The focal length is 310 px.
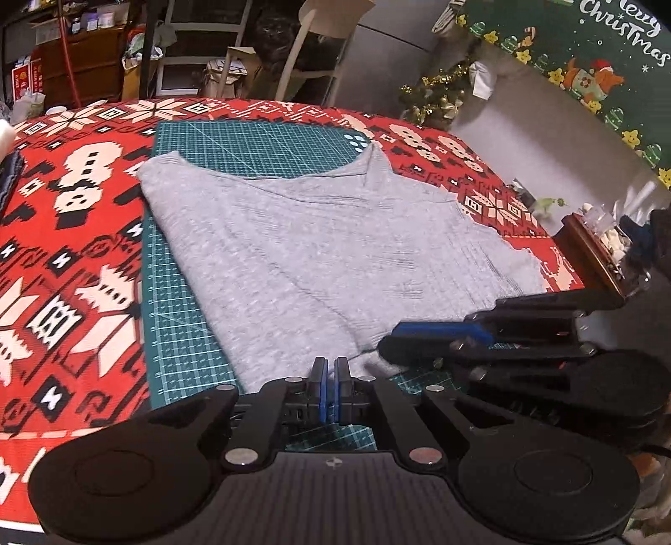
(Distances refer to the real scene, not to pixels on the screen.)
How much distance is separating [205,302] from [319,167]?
8.80 inches

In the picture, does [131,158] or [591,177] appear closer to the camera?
[131,158]

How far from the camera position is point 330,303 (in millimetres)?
218

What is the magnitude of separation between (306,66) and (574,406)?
1142 millimetres

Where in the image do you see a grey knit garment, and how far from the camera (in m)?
(319,252), 0.241 m

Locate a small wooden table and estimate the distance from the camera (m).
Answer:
[596, 247], 0.646 m

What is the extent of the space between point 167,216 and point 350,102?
164.8cm

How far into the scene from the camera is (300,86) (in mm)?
1363

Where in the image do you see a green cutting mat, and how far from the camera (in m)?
(260, 143), 0.334 m

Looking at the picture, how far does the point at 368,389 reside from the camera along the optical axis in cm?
10.7

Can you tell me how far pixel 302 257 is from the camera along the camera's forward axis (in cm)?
23.2

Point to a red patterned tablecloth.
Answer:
(63, 260)

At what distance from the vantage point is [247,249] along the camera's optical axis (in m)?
0.216

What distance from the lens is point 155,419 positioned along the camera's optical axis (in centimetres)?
6.9

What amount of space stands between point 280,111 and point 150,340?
400 mm

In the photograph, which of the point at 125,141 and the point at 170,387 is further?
the point at 125,141

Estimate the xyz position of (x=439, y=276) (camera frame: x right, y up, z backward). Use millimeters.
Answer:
(96, 15, -277)

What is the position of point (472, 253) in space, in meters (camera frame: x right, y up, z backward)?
(0.151, 0.043, -0.318)

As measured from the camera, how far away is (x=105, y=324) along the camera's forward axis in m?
0.158

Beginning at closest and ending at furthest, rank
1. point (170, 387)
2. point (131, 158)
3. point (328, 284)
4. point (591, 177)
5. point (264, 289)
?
1. point (170, 387)
2. point (264, 289)
3. point (328, 284)
4. point (131, 158)
5. point (591, 177)

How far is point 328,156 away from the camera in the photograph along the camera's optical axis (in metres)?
0.362
